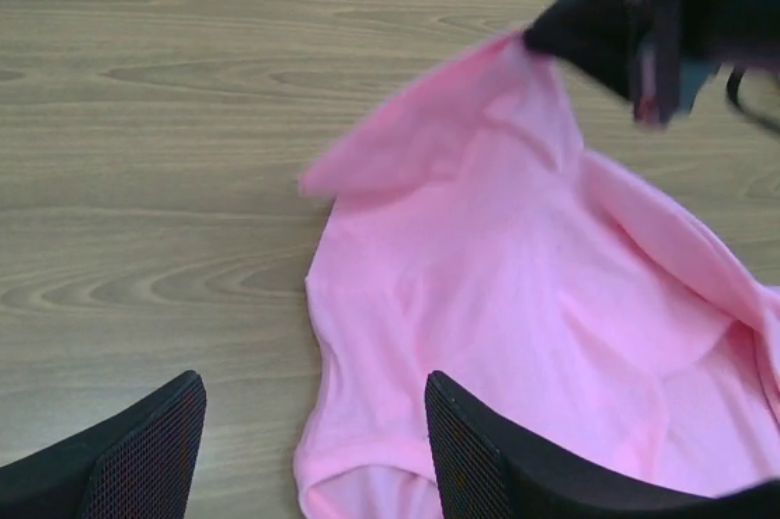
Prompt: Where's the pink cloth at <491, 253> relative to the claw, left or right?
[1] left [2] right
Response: 2

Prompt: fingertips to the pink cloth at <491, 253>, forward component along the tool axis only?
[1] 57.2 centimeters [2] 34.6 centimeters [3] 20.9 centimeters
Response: 3

